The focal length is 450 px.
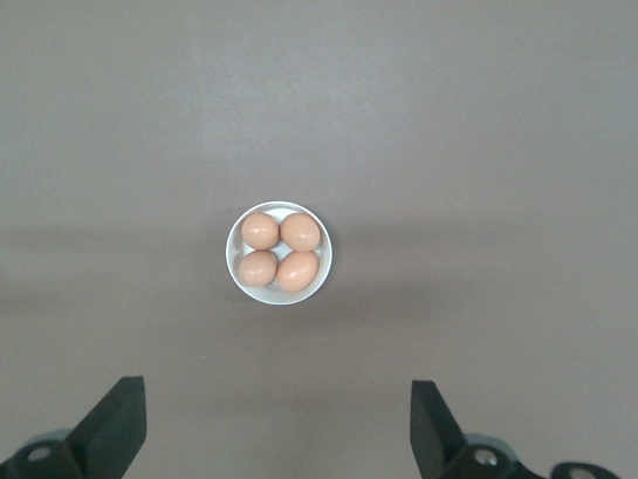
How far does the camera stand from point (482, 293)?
22.21 inches

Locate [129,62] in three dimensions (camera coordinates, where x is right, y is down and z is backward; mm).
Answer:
(-220, -205, -513)

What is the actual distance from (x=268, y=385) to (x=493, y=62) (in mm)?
478

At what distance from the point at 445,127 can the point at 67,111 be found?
1.462ft

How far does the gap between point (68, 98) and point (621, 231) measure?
680 millimetres

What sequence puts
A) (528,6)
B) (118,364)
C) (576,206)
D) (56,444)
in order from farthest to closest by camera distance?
1. (118,364)
2. (576,206)
3. (528,6)
4. (56,444)

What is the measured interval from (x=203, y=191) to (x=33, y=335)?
292 millimetres

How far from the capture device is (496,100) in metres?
0.522

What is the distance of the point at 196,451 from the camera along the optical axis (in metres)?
0.605

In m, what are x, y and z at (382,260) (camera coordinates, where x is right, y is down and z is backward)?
(0.077, 0.025, -0.556)

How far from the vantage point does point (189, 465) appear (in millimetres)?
608

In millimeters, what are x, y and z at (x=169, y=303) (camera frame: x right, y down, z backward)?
(-188, 80, -566)

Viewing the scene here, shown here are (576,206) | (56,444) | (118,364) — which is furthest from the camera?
(118,364)

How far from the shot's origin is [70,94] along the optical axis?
0.519m

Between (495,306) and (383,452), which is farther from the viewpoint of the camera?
(383,452)

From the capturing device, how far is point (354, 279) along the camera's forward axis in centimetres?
56.0

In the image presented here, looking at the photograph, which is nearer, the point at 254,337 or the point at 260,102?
the point at 260,102

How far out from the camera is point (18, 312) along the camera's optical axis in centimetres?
56.8

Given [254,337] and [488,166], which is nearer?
[488,166]

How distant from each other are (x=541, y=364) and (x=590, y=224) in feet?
0.612

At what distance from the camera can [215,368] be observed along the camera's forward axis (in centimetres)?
58.3

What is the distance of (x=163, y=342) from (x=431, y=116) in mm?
431

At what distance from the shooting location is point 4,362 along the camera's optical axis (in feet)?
1.901
